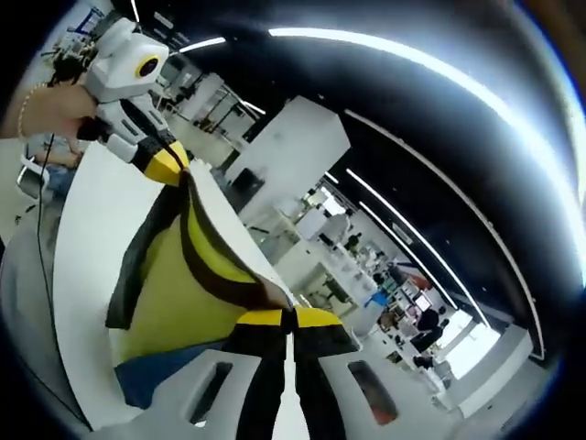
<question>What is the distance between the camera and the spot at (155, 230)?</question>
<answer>About 0.19 m</answer>
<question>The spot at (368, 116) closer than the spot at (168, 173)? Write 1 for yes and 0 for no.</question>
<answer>0</answer>
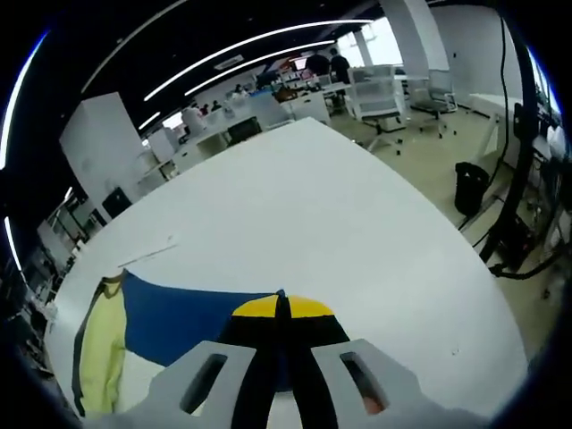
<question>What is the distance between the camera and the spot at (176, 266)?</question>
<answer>About 0.30 m</answer>
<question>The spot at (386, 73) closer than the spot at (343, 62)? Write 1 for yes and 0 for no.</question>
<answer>1</answer>
